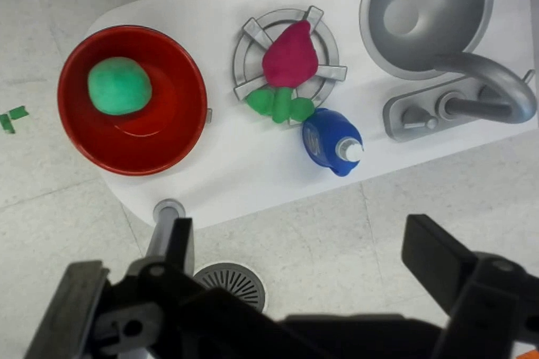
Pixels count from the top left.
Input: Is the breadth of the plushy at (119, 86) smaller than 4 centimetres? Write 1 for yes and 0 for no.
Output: 0
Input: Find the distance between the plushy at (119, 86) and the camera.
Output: about 40.0 centimetres
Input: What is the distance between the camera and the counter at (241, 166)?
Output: about 50.7 centimetres
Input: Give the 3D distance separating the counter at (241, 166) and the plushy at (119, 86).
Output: about 18.3 centimetres
